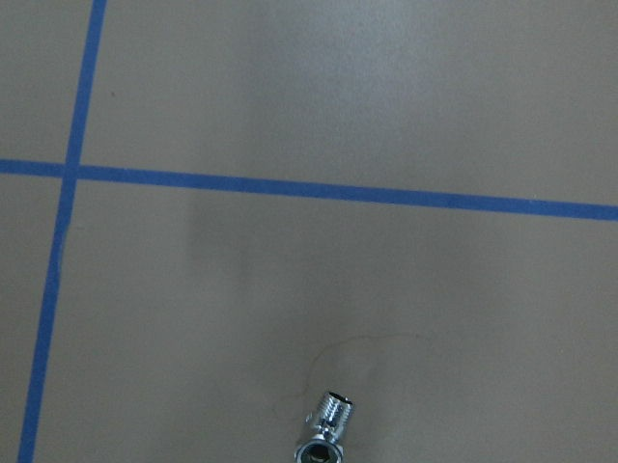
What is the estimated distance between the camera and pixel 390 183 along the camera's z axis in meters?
0.298

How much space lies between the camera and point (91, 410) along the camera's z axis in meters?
0.286

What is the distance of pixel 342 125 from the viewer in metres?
0.303

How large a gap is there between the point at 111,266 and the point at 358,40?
0.747 feet

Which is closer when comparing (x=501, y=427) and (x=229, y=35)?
(x=501, y=427)

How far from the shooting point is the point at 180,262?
0.296m

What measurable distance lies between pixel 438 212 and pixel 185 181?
0.170 metres

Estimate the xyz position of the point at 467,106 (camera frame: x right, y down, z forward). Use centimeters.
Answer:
(10.8, -8.4, 30.3)

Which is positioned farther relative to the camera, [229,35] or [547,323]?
[229,35]

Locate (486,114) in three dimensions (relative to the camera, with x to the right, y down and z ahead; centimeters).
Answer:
(12.0, -7.9, 30.2)

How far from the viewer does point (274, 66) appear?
309 mm

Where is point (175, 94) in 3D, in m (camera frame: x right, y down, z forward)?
(-0.092, -0.094, 0.308)

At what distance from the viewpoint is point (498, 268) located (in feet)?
0.956

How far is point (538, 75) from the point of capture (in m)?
0.304

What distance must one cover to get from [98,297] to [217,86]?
0.163 meters

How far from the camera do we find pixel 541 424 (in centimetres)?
28.1

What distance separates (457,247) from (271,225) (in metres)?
0.123

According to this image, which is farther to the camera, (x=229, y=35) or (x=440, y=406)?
(x=229, y=35)

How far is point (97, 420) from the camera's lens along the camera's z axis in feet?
0.937

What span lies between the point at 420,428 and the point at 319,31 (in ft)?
0.895

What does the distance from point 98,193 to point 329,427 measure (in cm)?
21.1
